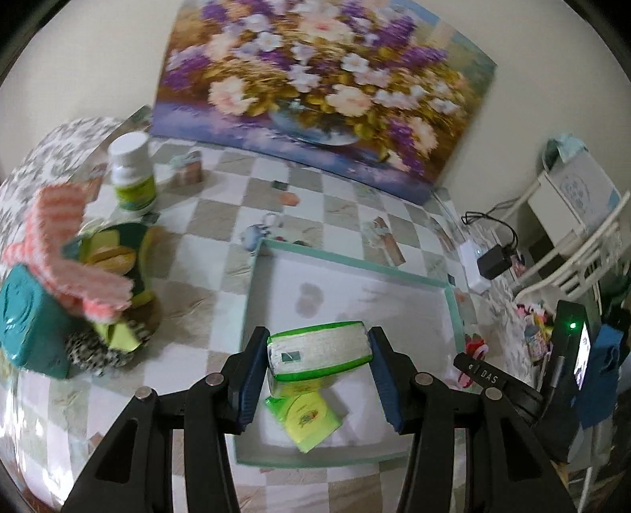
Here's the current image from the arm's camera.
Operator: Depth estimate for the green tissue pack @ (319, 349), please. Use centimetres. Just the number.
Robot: 10.0
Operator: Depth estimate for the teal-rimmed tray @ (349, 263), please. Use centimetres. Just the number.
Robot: 30.5
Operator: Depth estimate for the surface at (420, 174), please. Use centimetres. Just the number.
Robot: 45.9
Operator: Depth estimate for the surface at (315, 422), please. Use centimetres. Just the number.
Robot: 18.1
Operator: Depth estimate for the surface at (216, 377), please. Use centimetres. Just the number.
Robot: 7.5
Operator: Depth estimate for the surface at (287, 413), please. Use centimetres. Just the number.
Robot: 17.8
